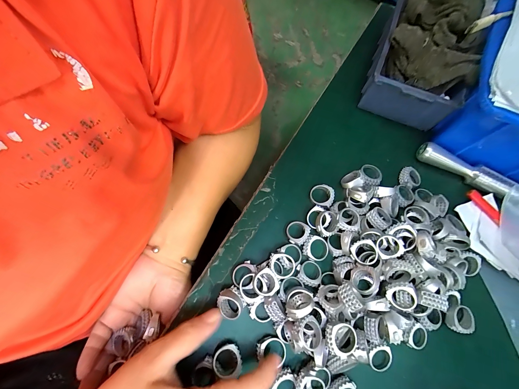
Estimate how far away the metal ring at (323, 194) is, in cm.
24.9
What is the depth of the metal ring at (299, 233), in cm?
23.6
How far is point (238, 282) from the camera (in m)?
0.22
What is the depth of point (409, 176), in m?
0.26
